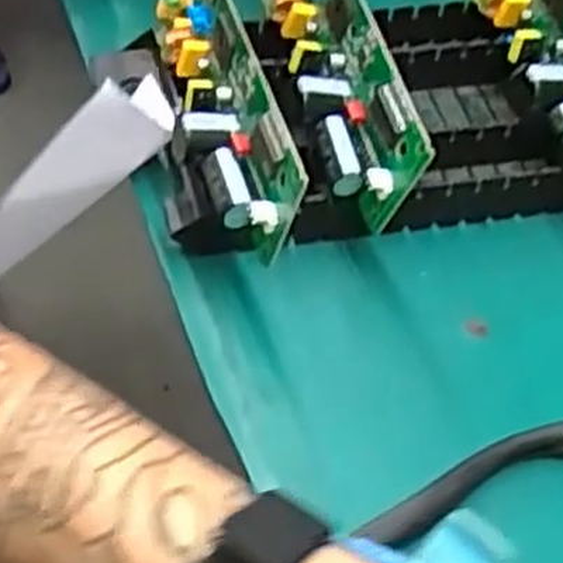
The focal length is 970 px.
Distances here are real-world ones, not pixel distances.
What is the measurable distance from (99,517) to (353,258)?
0.252 m

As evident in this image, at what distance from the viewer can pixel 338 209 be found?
1.601ft

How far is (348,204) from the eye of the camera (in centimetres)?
48.9

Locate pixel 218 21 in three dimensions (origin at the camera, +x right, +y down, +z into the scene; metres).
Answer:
(-0.032, -0.126, 0.480)

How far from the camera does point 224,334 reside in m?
0.445

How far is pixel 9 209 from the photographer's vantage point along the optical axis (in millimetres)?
466

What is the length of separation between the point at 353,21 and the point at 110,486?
0.292 meters

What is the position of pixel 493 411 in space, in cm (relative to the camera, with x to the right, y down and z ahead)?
(9.7, 6.2, 46.5)

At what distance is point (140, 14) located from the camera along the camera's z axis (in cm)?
61.8

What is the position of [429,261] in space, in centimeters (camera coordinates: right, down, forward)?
(7.3, -0.9, 50.4)

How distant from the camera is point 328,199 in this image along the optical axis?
47.8 centimetres

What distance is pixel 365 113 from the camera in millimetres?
477

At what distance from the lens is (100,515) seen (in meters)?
0.274

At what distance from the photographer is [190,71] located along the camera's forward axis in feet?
1.661

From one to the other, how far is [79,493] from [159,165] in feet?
0.891
